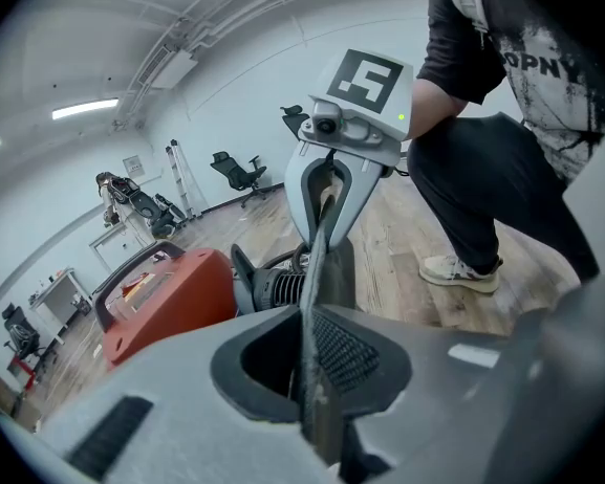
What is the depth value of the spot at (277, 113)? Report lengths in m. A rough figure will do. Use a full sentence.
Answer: In this image, the depth of the spot at (277, 113) is roughly 2.02 m.
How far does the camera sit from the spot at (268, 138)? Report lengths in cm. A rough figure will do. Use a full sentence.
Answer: The camera sees the spot at (268, 138) at a depth of 230 cm.
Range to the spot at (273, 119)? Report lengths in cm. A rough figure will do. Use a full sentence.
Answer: In this image, the depth of the spot at (273, 119) is roughly 209 cm.
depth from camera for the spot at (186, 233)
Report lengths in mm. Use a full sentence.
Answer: In this image, the depth of the spot at (186, 233) is roughly 2536 mm.
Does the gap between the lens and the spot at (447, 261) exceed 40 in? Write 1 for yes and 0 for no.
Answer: 0
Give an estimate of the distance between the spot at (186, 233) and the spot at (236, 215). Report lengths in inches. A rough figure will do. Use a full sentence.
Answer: The segment joining the spot at (186, 233) and the spot at (236, 215) has a length of 50 in.
